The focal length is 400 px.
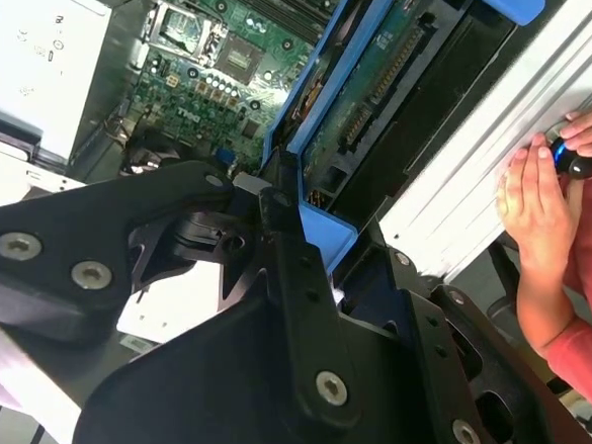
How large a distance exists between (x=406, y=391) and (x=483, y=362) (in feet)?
0.116

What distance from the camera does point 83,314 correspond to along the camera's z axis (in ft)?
0.211

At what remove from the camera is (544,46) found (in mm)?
447

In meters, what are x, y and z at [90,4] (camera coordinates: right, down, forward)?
(-0.138, -0.146, 0.262)

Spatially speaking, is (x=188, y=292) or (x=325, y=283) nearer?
(x=325, y=283)

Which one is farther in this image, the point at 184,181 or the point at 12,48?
the point at 12,48

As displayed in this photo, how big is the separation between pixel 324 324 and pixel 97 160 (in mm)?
369

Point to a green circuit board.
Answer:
[376,85]

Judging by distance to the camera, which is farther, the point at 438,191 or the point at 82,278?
the point at 438,191

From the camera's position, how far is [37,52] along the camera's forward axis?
0.278 meters

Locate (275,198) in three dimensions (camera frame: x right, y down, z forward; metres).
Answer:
(-0.006, -0.007, 0.118)

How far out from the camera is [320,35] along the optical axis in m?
0.405

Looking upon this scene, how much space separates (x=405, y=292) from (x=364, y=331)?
0.021 metres

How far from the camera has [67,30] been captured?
0.890 ft

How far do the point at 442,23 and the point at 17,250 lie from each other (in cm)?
11.0

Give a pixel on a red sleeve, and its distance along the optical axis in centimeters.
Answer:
[581, 349], 64.9 centimeters

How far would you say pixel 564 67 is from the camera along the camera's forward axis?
0.462 m

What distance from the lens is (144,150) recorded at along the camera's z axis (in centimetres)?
38.8

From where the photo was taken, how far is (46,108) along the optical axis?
0.993ft
